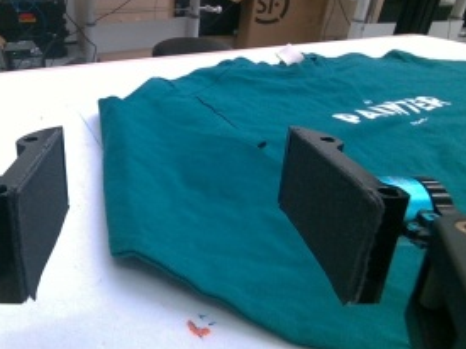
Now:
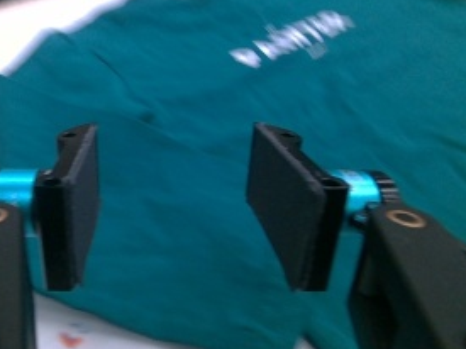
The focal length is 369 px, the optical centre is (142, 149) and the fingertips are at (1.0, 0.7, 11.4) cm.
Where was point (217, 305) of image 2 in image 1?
[360, 320]
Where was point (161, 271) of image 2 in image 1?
[290, 279]
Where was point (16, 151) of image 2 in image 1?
[139, 158]
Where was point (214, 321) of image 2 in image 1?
[363, 333]
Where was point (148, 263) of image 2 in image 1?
[274, 269]
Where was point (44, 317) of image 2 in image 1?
[169, 304]
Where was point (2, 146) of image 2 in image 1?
[128, 152]
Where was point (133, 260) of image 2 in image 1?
[258, 264]
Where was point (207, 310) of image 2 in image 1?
[349, 323]
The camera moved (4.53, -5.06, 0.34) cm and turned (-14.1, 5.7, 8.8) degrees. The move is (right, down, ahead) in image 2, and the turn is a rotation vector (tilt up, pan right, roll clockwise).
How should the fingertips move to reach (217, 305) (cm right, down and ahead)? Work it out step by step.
In image 1: (360, 320)
Lens distortion: small
Without the rotation = (360, 320) rotated by (14.1, -5.7, -8.8) degrees = (315, 186)
Shift in y = 186 - 305 = -119 px
Pixels from centre = 186 - 149 = 37 px
Depth = (focal length · move down - pixels from centre · move ahead) / shift = (369 · (-5.06) - 37 · 0.34) / (-119) = (-1867.14 - 12.58) / (-119) = -1879.72 / (-119) = 15.8 cm
Right of the camera = (x - centre x) · depth / focal length = (217 - 142) · 15.8 / 369 = 3.2 cm
Down from the camera = (y - centre y) · depth / focal length = (305 - 149) · 15.8 / 369 = 6.7 cm
From the fingertips = (right, down, depth) - fingertips = (3.2, 6.7, 15.8) - (1.0, 0.7, 11.4) = (2.2, 6.0, 4.4) cm
Between the fingers? no
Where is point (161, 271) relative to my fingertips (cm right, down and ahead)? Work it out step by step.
In image 1: (290, 279)
Lens distortion: small
Without the rotation = (290, 279) rotated by (14.1, -5.7, -8.8) degrees = (253, 162)
Shift in y = 162 - 271 = -109 px
Pixels from centre = 162 - 149 = 13 px
Depth = (focal length · move down - pixels from centre · move ahead) / shift = (369 · (-5.06) - 13 · 0.34) / (-109) = (-1867.14 - 4.42) / (-109) = -1871.56 / (-109) = 17.2 cm
Right of the camera = (x - centre x) · depth / focal length = (161 - 142) · 17.2 / 369 = 0.9 cm
Down from the camera = (y - centre y) · depth / focal length = (271 - 149) · 17.2 / 369 = 5.7 cm
From the fingertips = (right, down, depth) - fingertips = (0.9, 5.7, 17.2) - (1.0, 0.7, 11.4) = (-0.1, 5.0, 5.8) cm
Between the fingers? no
